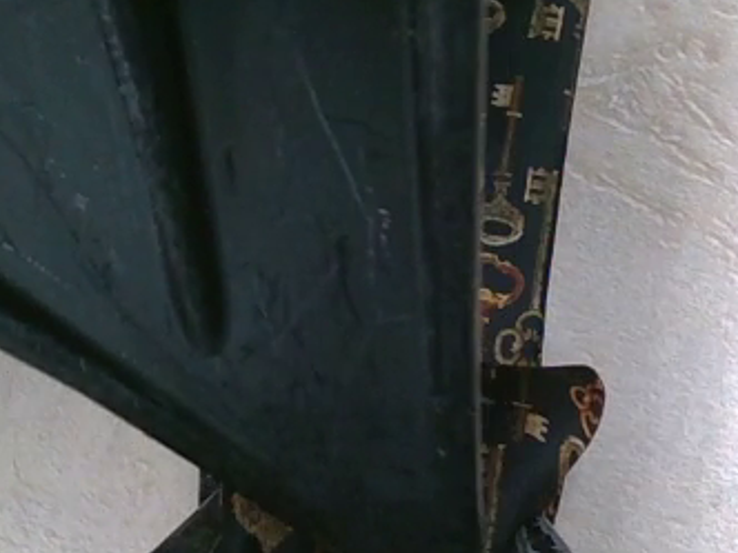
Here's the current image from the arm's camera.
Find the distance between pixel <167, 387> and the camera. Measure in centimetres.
Around 8.9 centimetres.

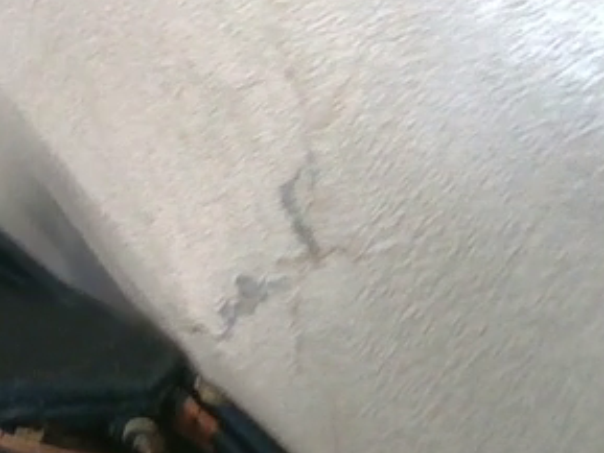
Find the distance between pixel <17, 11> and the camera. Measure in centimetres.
Around 18.4 centimetres.

